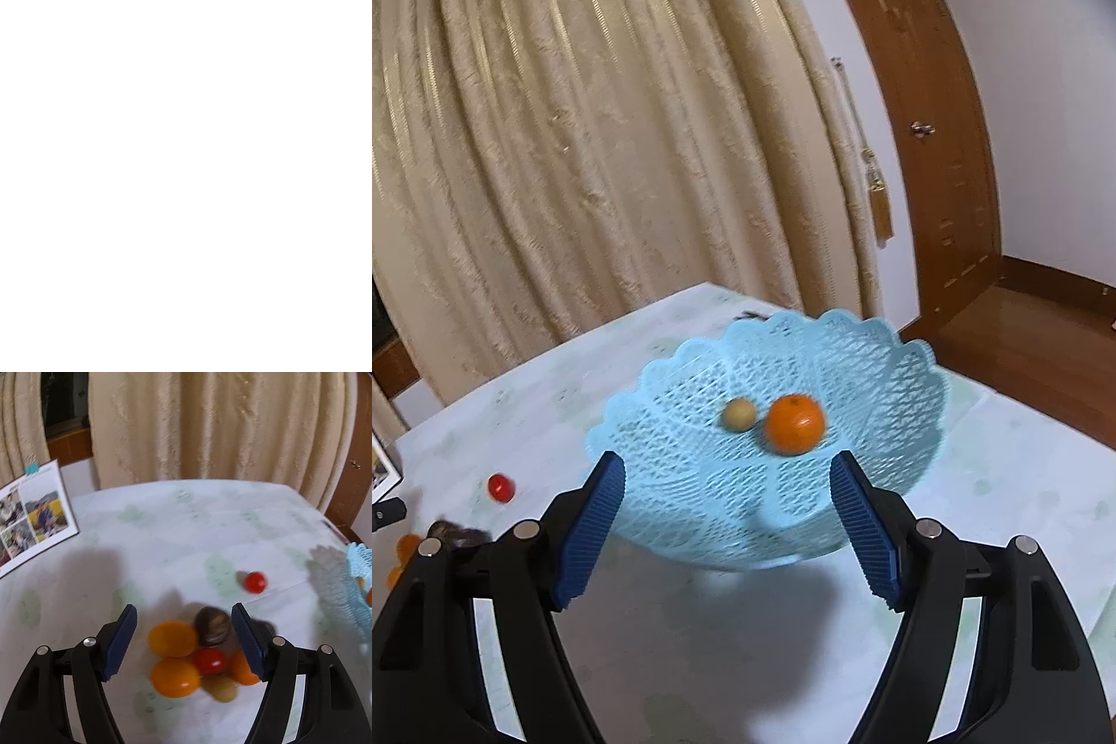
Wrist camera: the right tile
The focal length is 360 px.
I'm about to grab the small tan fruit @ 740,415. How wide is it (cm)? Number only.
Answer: 2.7
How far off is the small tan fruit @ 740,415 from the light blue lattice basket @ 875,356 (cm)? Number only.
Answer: 10.2
